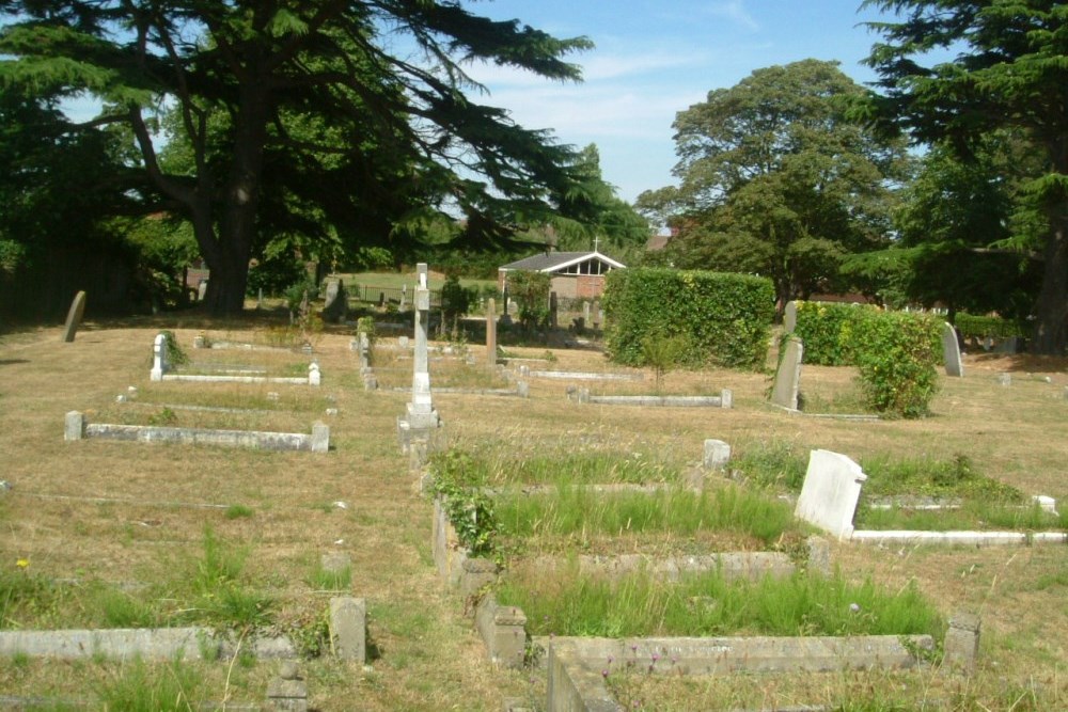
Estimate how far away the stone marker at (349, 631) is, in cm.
523.8
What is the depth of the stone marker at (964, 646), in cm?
544.5
